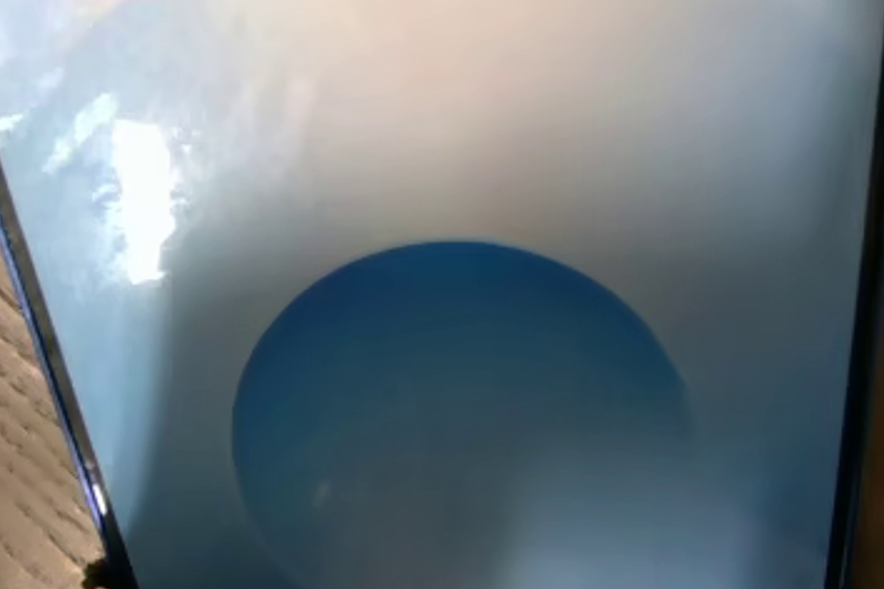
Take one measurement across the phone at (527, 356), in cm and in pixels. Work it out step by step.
Physical size ≈ 7.6 cm
Opposite edges: (43, 356), (872, 356)
Size in pixels = 872 - 43 = 829 px
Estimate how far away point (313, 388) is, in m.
0.074
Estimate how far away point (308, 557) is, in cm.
8.1
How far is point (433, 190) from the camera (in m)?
0.068
